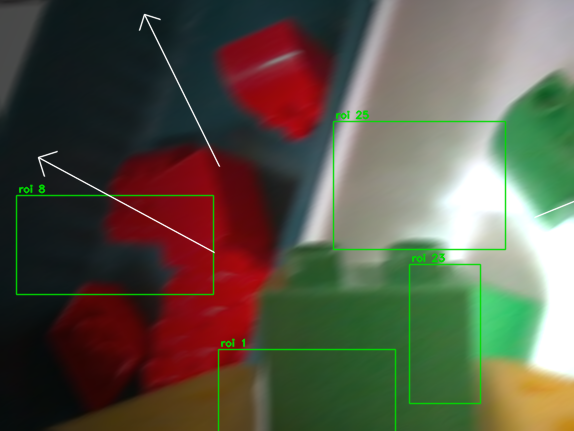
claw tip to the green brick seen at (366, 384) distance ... 18 mm
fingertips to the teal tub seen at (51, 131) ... 208 mm
